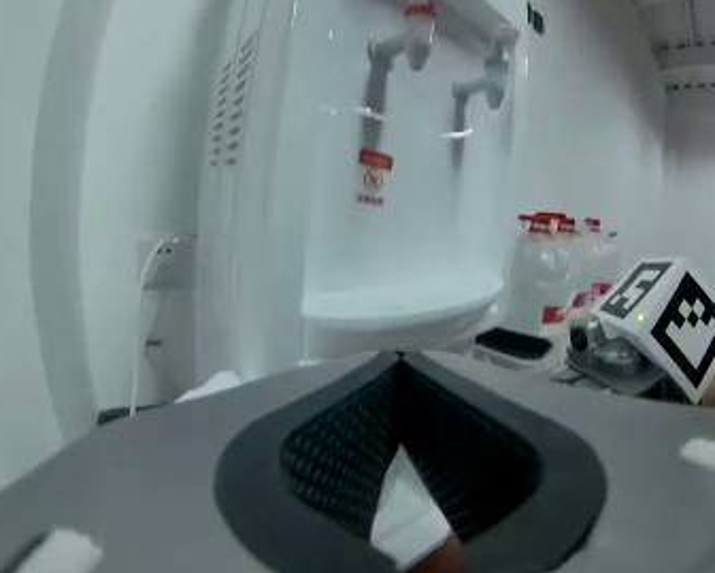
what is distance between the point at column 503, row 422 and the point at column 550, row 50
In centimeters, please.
165.9

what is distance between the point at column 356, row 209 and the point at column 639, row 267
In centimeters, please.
22.9

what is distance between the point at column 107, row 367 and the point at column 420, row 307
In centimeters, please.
60.0

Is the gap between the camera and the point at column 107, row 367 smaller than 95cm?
Yes.

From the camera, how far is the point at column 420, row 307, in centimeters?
24.1

